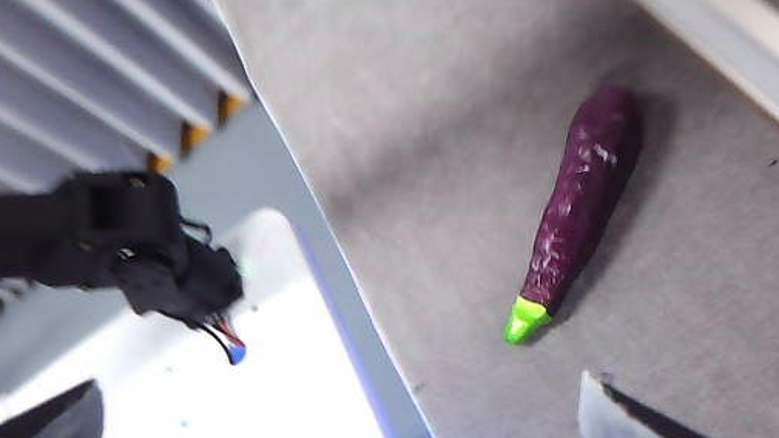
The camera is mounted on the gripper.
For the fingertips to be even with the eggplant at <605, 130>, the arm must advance 29.8 centimetres.
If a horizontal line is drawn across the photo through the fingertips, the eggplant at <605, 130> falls above it.
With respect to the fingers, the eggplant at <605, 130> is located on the right.
